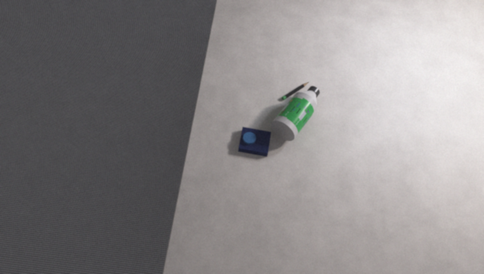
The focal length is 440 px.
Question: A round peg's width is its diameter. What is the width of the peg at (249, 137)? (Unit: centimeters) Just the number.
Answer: 3.1

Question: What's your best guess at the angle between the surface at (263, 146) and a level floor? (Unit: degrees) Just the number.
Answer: 0

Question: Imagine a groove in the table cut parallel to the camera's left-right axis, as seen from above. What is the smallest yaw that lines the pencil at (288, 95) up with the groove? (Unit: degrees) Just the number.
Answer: 38

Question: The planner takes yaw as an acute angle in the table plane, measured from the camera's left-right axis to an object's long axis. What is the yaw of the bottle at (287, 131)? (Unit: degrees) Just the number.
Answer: 55

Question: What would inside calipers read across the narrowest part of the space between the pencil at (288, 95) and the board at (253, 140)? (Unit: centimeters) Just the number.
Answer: 11.0

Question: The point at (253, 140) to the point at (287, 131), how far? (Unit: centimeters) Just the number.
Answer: 8.6

